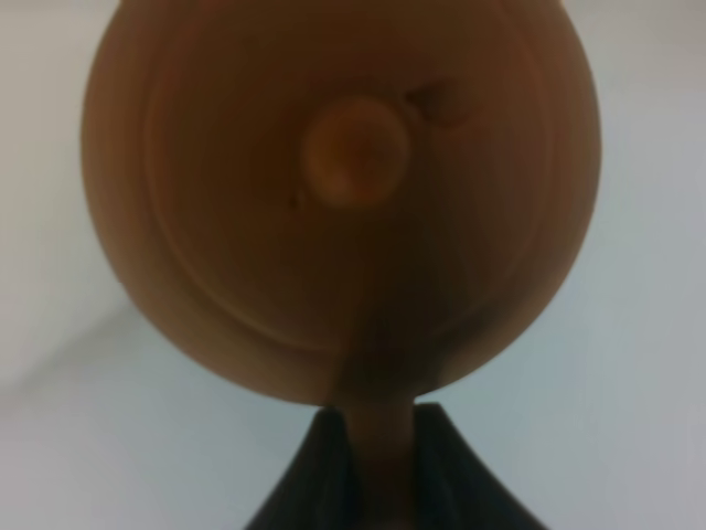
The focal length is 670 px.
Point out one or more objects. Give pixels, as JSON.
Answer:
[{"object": "brown teapot", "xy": [342, 187]}]

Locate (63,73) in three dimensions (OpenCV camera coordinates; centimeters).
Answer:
(-9.8, -6.4, 22.7)

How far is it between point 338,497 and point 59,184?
231 millimetres

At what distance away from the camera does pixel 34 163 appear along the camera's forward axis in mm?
265

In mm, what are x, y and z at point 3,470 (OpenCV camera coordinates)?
(-157, 91, 302)

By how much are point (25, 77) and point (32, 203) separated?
2.78 inches

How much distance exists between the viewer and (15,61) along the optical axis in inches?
8.31

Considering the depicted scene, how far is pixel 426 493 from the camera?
0.317 ft

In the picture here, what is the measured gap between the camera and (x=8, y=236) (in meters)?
0.278

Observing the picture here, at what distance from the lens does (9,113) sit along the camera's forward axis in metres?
0.232

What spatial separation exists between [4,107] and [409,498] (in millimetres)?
198

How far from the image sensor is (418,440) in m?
0.103

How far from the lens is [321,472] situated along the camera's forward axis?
0.092 meters

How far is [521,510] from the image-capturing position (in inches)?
3.24
